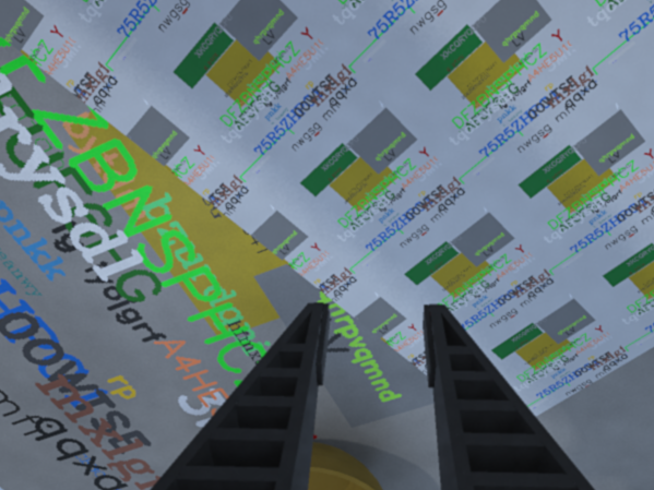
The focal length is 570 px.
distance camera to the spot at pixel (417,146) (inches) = 8.2
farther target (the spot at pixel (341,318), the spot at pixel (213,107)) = spot at pixel (341,318)
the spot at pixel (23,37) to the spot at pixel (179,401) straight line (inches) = 6.7
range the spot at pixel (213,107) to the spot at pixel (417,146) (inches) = 2.9
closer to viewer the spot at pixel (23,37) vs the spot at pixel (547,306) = spot at pixel (23,37)
